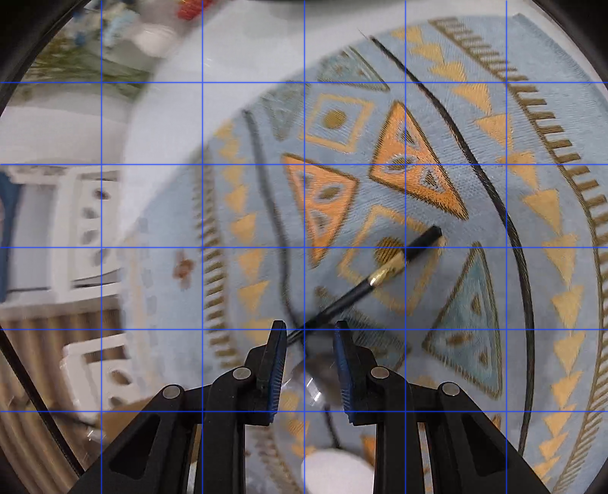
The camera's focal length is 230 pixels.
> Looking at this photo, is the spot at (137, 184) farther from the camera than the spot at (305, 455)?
Yes
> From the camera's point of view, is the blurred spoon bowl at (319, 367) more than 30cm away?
No
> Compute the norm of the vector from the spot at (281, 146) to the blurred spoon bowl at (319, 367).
~16.7cm
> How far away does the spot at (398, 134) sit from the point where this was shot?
~12.4cm
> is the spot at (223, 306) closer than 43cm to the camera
Yes
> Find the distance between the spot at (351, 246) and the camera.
~13.9cm
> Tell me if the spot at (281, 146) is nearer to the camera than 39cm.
Yes
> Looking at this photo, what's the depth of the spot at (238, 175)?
~19.2cm
